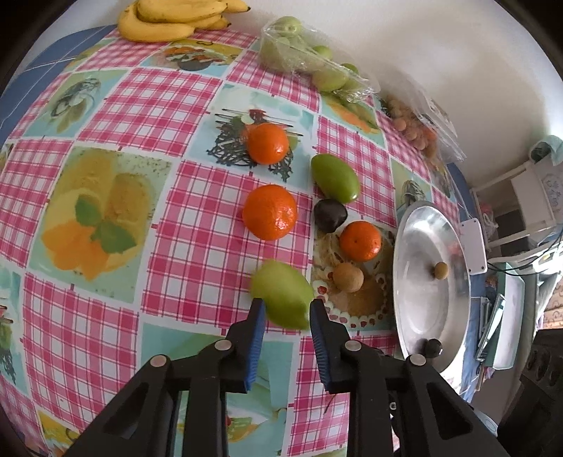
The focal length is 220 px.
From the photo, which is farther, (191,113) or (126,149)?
(191,113)

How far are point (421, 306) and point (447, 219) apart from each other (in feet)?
0.458

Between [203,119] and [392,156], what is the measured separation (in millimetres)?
269

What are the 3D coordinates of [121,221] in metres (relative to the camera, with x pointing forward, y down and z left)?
(0.127, -0.020, 0.122)

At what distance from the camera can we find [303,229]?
19.0 centimetres

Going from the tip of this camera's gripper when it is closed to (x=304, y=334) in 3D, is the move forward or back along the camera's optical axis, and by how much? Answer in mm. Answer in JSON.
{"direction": "forward", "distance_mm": 37}

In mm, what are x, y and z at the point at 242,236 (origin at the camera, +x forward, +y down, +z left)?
(166, -9, 33)

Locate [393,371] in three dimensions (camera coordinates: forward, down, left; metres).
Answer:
(0.066, 0.048, -0.042)

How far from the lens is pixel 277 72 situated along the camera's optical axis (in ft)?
0.754

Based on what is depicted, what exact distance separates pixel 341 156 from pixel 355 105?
147mm

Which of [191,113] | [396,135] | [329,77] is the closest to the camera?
[191,113]

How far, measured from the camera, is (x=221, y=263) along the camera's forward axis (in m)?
0.154

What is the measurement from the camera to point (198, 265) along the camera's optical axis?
14.7 centimetres

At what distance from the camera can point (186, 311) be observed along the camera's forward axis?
0.135 metres

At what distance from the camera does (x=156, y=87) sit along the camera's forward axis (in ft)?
0.510

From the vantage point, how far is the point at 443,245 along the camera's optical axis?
0.925 ft

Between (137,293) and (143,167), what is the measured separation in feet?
0.330

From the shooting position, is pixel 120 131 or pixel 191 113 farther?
pixel 191 113

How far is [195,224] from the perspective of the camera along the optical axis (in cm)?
15.2

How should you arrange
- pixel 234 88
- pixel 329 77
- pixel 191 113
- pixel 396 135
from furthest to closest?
pixel 396 135
pixel 329 77
pixel 234 88
pixel 191 113

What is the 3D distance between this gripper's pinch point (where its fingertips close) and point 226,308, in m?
0.046

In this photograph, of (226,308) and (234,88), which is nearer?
(226,308)

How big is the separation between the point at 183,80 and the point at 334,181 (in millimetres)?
207

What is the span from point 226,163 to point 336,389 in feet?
0.589

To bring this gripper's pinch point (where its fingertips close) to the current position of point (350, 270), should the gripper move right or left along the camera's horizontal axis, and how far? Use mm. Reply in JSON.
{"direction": "right", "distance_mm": 55}

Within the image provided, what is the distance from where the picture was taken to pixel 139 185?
0.452 ft

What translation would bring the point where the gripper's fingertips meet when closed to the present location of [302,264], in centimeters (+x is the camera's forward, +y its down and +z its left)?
(5.1, -2.1, -1.5)
